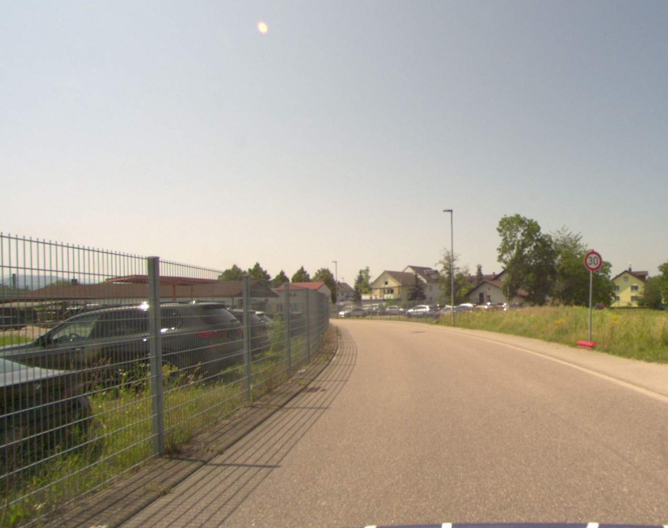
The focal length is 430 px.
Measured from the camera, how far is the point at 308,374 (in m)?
11.2

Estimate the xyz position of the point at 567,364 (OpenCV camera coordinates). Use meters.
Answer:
(5.75, 2.46, 9.51)

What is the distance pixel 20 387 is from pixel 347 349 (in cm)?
1386

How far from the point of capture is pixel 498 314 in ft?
71.7

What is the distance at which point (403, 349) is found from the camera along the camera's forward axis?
15856 millimetres

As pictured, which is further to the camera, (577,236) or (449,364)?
(577,236)

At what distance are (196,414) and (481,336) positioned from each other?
15.3m

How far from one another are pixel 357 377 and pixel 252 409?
344 centimetres

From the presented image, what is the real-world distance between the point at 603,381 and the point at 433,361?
17.1 feet

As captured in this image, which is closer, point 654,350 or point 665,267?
point 654,350

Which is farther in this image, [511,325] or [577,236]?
[577,236]

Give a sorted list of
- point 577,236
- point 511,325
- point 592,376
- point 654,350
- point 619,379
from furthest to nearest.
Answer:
point 577,236 > point 511,325 > point 654,350 > point 592,376 > point 619,379

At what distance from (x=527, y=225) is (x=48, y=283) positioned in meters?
68.8

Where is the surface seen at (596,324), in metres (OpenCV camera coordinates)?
(9.35, 2.11, 13.67)

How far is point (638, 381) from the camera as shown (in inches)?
273

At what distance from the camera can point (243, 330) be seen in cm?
742

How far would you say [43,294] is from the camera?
3.94 metres

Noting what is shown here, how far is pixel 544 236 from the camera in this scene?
2575 inches

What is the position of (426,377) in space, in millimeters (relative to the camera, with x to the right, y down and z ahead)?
(2140, 2587, 9575)

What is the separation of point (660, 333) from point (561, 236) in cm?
6180

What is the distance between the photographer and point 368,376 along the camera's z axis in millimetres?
10350

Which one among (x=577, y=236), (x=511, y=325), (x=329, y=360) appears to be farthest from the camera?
(x=577, y=236)

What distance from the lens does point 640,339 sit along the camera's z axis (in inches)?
391
